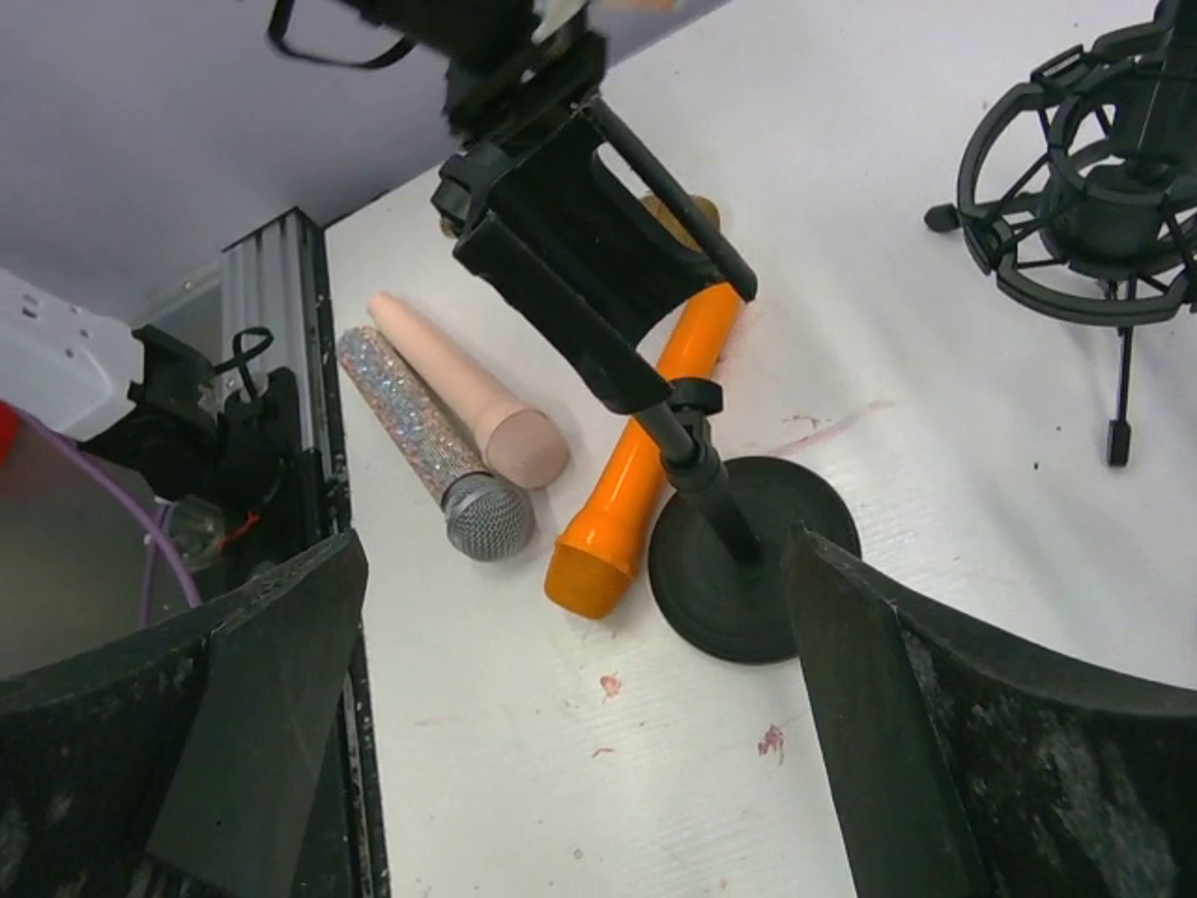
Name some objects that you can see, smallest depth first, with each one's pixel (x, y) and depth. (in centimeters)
- black microphone shock mount: [528, 202], 14.5 cm
- black microphone shock mount: [1100, 229], 22.4 cm
- orange flashlight: [595, 560], 39.6 cm
- glittery microphone: [487, 517], 43.4 cm
- beige cylinder: [513, 438], 45.3 cm

